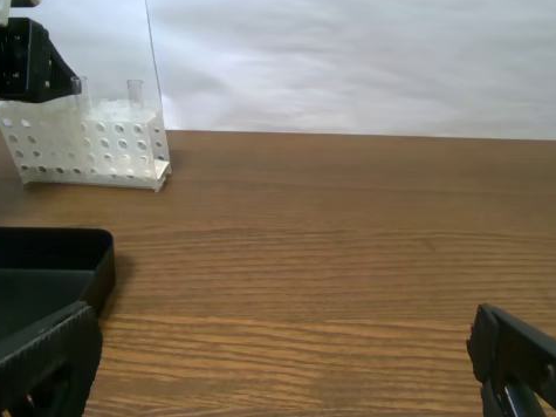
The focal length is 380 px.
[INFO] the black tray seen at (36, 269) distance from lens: 345 millimeters
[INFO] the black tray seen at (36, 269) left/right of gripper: left
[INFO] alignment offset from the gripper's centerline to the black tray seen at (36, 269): left: 228 millimeters, down: 138 millimeters
